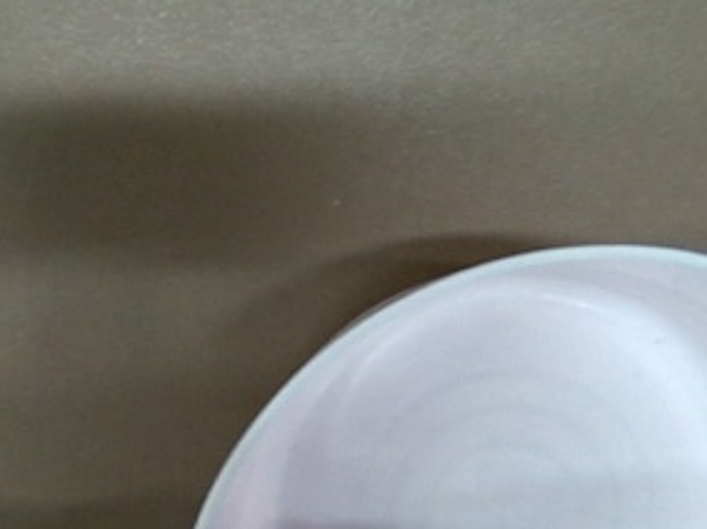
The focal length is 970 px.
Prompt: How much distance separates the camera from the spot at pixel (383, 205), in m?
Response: around 0.176 m

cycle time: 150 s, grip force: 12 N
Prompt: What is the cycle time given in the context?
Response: The cycle time is 150 s.

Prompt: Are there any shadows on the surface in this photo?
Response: Yes, there are dark shadows on the surface.

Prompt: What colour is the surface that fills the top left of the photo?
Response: The surface is greyish brown.

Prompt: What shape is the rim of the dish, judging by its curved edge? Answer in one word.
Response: Round

